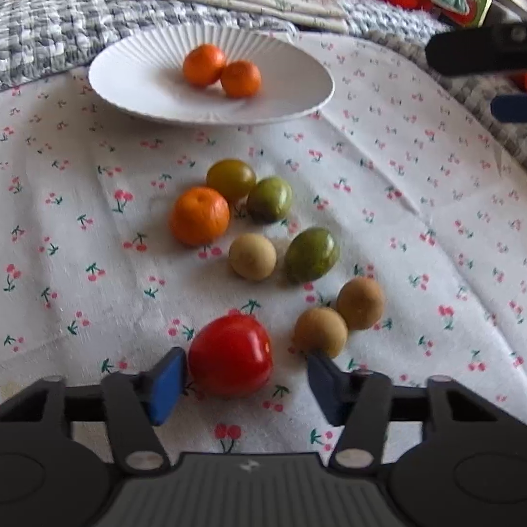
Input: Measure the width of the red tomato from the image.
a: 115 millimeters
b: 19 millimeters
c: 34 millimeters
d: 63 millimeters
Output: c: 34 millimeters
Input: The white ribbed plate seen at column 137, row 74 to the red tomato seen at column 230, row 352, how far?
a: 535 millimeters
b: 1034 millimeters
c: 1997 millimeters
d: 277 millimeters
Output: d: 277 millimeters
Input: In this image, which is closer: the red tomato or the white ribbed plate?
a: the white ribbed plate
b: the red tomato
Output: b: the red tomato
